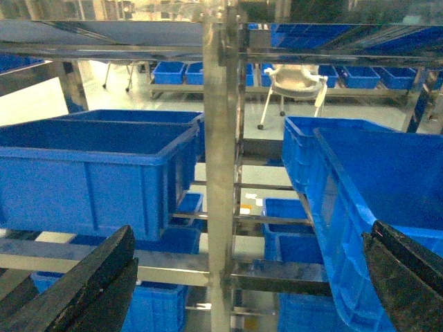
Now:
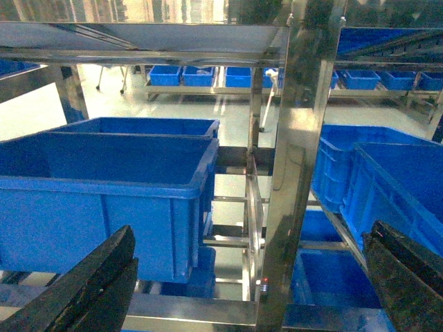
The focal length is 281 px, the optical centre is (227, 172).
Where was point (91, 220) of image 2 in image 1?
[77, 184]
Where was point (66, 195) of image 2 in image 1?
[56, 162]
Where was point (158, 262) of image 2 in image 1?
[132, 221]
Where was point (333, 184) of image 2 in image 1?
[301, 167]
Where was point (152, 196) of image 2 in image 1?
[125, 163]
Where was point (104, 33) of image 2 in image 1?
[85, 29]
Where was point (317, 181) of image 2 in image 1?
[291, 166]
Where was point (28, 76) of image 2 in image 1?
[33, 70]
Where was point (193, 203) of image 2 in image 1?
[161, 170]
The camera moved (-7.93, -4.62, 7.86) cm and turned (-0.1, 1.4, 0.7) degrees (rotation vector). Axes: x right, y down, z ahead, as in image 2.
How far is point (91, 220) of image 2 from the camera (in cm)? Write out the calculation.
Match in image 1: (77, 184)
Lens distortion: small
With the camera's turn undone = (77, 184) rotated by (0.1, -1.4, -0.7) degrees = (68, 186)
Shift in y = 186 - 220 = -34 px
Pixels from centre = 186 - 172 = 14 px
Depth = (focal length * move down - pixels from centre * move ahead) / shift = (281 * (-4.62) - 14 * 7.86) / (-34) = (-1298.22 - 110.04) / (-34) = -1408.26 / (-34) = 41.4 cm
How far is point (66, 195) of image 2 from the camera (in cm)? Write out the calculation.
Match in image 1: (56, 162)
Lens distortion: small
With the camera's turn undone = (56, 162) rotated by (0.1, -1.4, -0.7) degrees = (46, 164)
Shift in y = 164 - 195 = -31 px
Pixels from centre = 164 - 172 = -8 px
Depth = (focal length * move down - pixels from centre * move ahead) / shift = (281 * (-4.62) - (-8) * 7.86) / (-31) = (-1298.22 - (-62.88)) / (-31) = -1235.34 / (-31) = 39.8 cm
